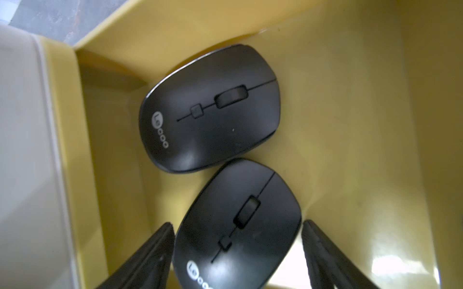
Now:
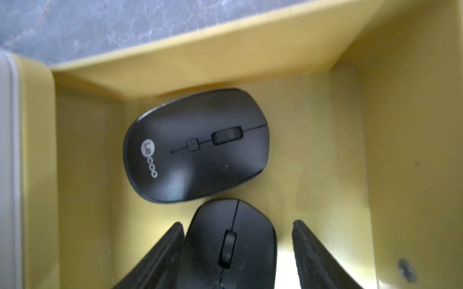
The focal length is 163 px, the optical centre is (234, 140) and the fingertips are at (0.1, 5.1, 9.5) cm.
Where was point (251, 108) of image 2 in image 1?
[256, 63]
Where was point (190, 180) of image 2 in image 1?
[199, 148]
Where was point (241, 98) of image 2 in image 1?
[244, 54]
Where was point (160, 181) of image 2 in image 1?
[171, 151]
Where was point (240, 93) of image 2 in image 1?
[244, 48]
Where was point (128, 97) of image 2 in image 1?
[150, 76]
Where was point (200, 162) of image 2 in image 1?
[206, 128]
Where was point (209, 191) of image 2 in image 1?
[220, 158]
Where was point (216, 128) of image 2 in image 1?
[219, 90]
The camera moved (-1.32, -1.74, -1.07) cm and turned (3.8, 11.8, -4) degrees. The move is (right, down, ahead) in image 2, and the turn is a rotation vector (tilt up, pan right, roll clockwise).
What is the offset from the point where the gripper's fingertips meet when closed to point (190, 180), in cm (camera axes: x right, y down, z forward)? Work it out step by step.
Match in image 1: (199, 148)
Lens distortion: small, but non-square pixels can throw off triangulation
Depth by eye ≈ 9.7 cm
Right of the camera ≈ -2.6 cm
Down from the camera ≈ 2.2 cm
Offset = (right, down, depth) - fingertips = (-2.6, 2.2, 9.7) - (0.1, 5.1, 9.5) = (-2.7, -2.9, 0.2) cm
Between the fingers? no
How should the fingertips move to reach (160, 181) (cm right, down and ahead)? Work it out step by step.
Match in image 1: (171, 151)
Lens distortion: small
Corrected for the turn = (171, 151) rotated by (-3.8, -11.8, 4) degrees = (127, 158)
Shift in x = 127 - 160 = -33 px
Pixels from centre = 127 - 234 = -107 px
Depth = (focal length × move right - pixels from centre × move ahead) / shift = (163 × (-1.32) - (-107) × (-1.07)) / (-33) = (-215.16 - 114.49) / (-33) = -329.65 / (-33) = 10.0 cm
Right of the camera = (x - centre x) × depth / focal length = (160 - 234) × 10.0 / 163 = -4.5 cm
Down from the camera = (y - centre y) × depth / focal length = (181 - 140) × 10.0 / 163 = 2.5 cm
Offset = (right, down, depth) - fingertips = (-4.5, 2.5, 10.0) - (0.1, 5.1, 9.5) = (-4.6, -2.6, 0.5) cm
Between the fingers? no
